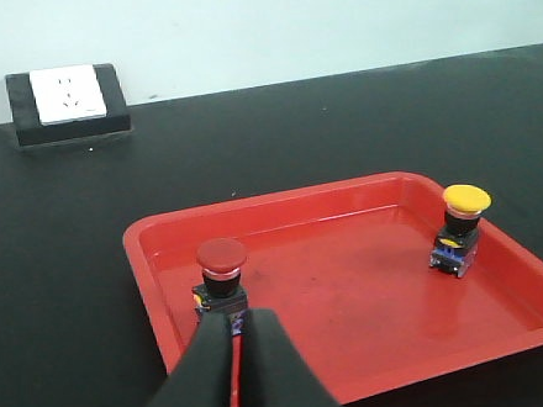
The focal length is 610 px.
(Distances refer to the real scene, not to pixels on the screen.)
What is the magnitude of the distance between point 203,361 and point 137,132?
76.4cm

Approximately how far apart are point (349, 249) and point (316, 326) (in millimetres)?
119

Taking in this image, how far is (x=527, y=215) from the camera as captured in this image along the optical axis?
2.199 ft

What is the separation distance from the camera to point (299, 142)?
2.678 ft

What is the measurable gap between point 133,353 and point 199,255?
0.096 m

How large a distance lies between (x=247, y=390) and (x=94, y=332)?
1.357 ft

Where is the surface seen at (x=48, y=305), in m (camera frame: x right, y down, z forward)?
(-0.191, 0.088, 0.518)

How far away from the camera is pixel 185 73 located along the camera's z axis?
3.060ft

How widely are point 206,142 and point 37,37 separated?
0.271m

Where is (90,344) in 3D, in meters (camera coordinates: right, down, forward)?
(-0.142, 0.112, 0.479)

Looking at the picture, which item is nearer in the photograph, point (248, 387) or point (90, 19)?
point (248, 387)

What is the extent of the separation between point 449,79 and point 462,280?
556 mm

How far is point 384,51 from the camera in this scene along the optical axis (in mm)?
1073

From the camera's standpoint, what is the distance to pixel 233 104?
92.6cm

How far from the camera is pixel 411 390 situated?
0.452 metres

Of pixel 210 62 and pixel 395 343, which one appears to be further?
pixel 210 62

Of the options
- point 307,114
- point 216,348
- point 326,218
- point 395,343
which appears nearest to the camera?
point 216,348

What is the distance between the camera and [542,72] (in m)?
1.071

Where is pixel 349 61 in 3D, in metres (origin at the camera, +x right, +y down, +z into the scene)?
(0.134, -0.243, 1.053)

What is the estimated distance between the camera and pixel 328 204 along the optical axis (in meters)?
0.641

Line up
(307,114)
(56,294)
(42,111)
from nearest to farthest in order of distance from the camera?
(56,294) → (42,111) → (307,114)

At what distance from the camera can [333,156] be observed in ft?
2.564

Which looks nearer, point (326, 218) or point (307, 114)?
point (326, 218)
